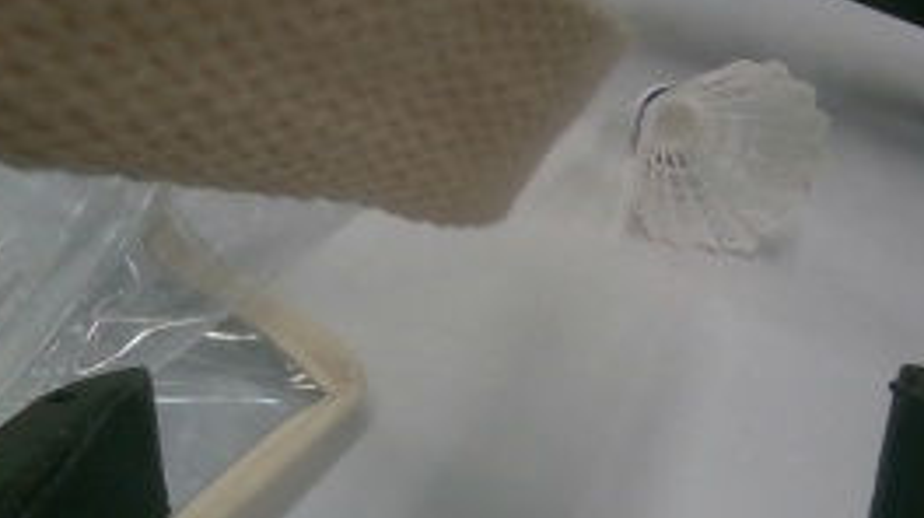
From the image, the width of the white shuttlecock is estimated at three inches.
